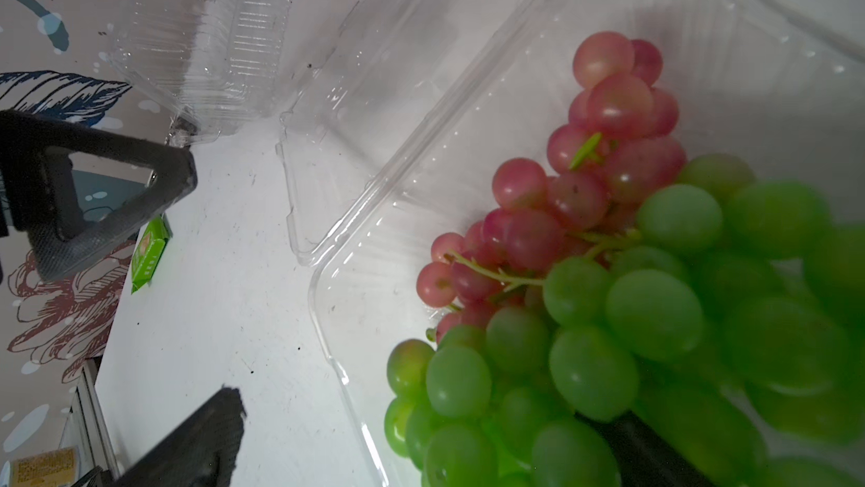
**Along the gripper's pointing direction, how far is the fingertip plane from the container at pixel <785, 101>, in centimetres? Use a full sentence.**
The axial distance from the jaws to the container at pixel <785, 101> is 5.7 cm.

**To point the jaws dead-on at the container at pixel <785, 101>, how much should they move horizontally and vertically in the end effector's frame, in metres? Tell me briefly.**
It's 0.123 m to the right and 0.065 m up.

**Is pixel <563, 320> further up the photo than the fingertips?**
Yes.

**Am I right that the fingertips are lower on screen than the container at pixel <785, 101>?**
Yes.

